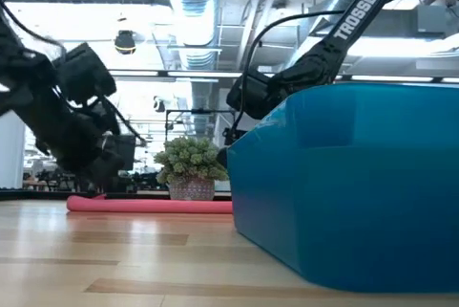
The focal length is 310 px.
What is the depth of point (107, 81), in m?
0.432
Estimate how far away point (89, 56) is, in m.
0.417
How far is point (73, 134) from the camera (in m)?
0.448
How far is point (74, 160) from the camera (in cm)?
46.8
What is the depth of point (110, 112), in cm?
49.0
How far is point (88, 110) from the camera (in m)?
0.498
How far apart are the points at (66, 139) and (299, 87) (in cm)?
35.5
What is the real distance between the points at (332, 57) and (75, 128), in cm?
39.2
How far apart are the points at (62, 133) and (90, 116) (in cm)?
5.9
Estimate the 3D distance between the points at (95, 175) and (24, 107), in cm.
12.2
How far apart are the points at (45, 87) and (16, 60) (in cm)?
4.4
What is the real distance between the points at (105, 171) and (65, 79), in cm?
13.1
